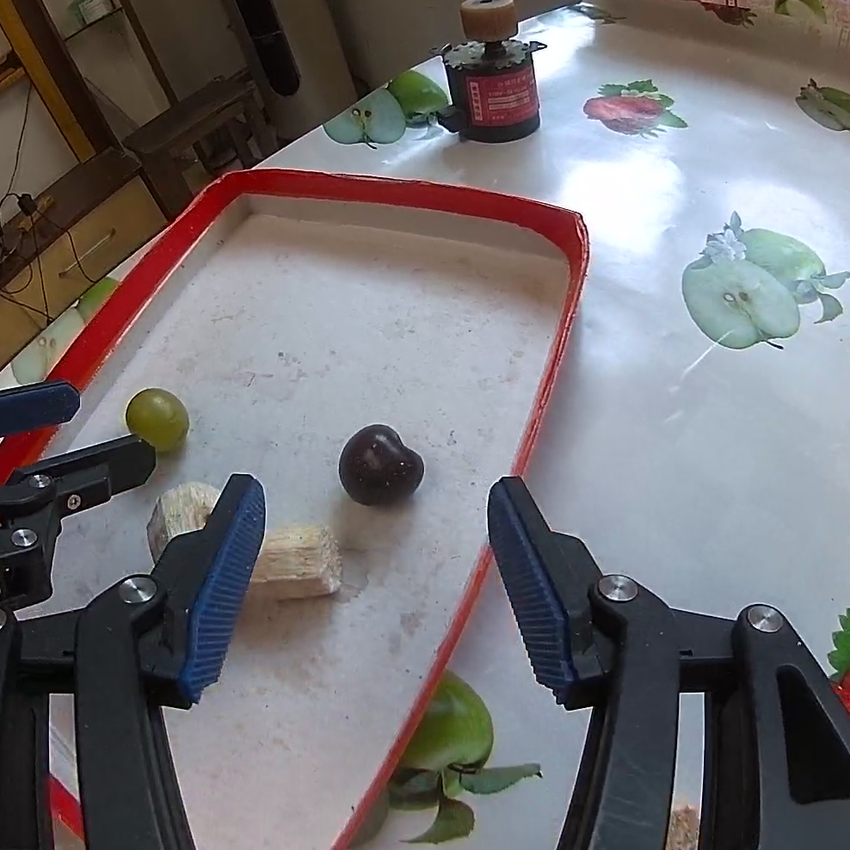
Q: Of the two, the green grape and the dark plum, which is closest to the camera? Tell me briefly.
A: Going with the dark plum.
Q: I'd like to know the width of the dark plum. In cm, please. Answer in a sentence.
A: I'd put it at 2.7cm.
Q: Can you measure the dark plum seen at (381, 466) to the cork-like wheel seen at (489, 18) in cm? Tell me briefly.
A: Roughly 25.4cm.
